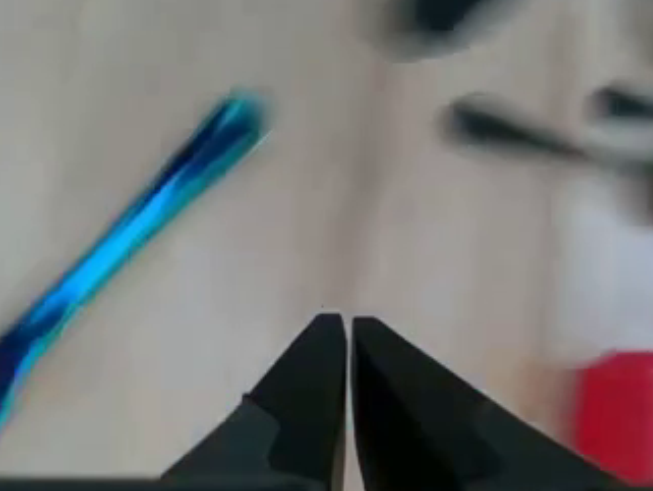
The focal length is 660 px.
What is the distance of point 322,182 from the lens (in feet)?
0.796

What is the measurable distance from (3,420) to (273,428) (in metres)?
0.148

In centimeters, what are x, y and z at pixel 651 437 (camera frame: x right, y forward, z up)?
(13.1, 27.8, -7.7)

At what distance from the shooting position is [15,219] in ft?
0.612

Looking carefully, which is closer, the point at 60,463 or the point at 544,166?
the point at 60,463

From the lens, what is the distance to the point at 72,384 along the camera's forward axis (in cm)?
19.4

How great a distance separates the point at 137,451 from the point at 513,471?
0.167 m

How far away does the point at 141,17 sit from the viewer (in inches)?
8.18

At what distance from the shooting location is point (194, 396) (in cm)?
21.4

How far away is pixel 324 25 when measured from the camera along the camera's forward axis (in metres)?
0.245

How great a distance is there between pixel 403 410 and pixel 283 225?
0.162 metres

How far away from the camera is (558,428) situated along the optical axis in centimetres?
30.6

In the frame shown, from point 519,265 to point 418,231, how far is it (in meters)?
0.058

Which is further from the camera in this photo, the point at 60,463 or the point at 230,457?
the point at 60,463

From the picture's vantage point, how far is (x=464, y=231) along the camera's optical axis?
0.279 metres

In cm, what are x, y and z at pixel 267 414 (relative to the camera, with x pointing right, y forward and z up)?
(-0.6, 7.1, -1.8)

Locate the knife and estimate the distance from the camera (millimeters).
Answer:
[104,269], 200 millimeters

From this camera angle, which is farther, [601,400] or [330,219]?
[601,400]
